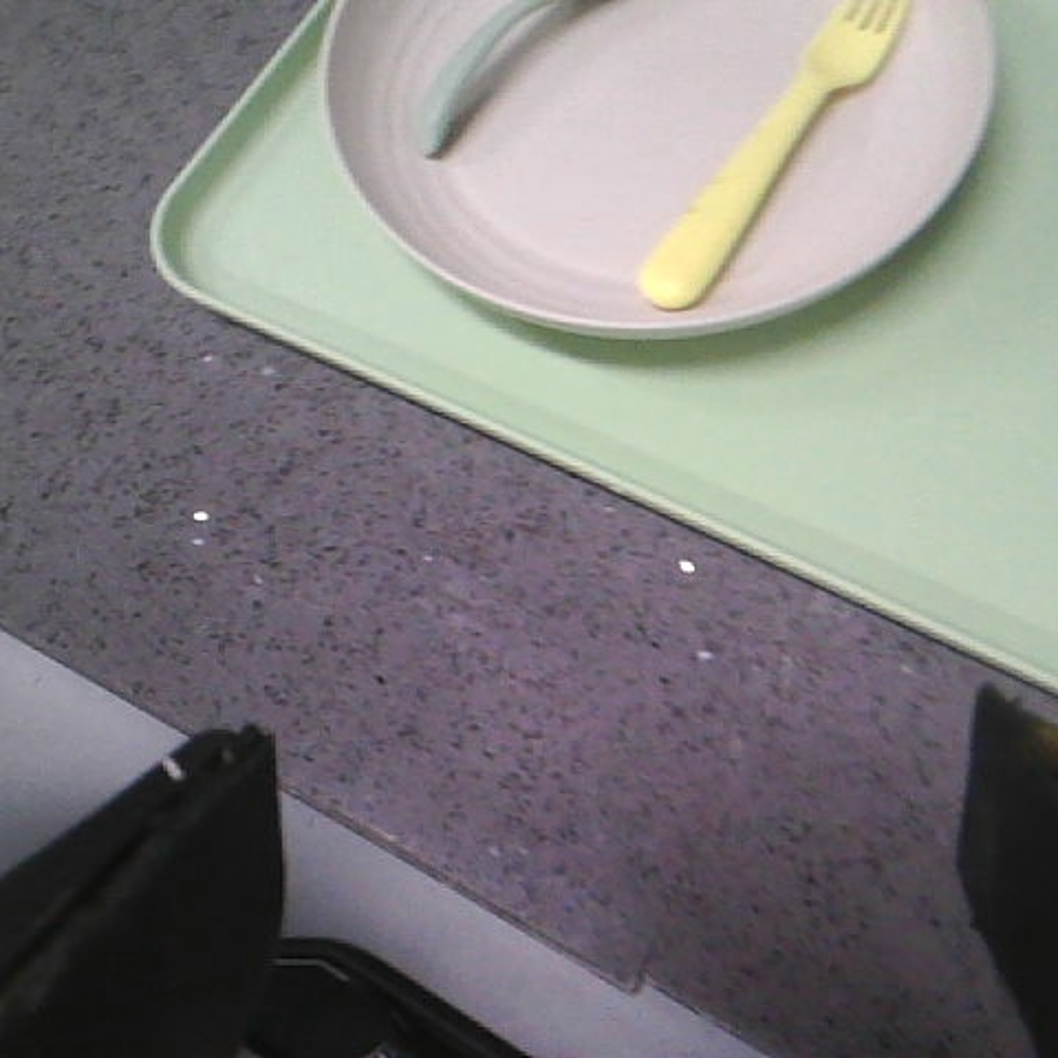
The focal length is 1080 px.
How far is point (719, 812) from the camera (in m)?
0.30
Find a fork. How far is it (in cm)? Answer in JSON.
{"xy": [851, 45], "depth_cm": 39.7}
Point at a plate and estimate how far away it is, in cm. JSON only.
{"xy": [616, 104], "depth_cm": 39.6}
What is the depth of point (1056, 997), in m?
0.10
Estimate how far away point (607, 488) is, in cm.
33.5
